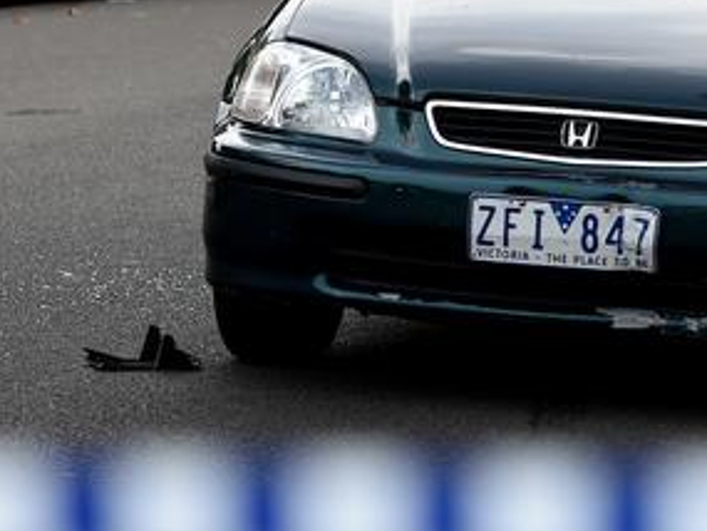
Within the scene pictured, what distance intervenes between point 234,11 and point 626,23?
17079mm

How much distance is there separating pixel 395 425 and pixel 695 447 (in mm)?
652

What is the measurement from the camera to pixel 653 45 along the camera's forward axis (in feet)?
47.8

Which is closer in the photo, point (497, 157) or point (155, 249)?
point (497, 157)

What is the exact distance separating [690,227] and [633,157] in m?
0.22

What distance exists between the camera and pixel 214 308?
53.4 feet

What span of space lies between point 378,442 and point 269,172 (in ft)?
2.60

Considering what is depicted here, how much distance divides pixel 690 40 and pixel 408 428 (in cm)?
96

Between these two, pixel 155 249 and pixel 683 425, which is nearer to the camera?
pixel 683 425

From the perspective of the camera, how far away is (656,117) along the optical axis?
14.2m

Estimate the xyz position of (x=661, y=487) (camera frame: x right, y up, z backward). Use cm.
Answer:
(57, -41, -1359)

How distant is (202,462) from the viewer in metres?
13.9

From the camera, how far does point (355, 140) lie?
14.6m

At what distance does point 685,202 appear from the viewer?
46.3 feet

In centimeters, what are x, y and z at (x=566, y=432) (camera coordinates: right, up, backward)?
(42, -33, -1457)

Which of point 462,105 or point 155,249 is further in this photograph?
point 155,249

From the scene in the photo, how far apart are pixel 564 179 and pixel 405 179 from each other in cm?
37

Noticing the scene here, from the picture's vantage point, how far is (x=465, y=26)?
48.8 ft

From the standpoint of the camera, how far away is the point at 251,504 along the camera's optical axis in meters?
13.2

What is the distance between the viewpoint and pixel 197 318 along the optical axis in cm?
1709

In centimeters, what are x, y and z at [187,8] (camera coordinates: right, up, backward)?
(-73, 113, -3209)
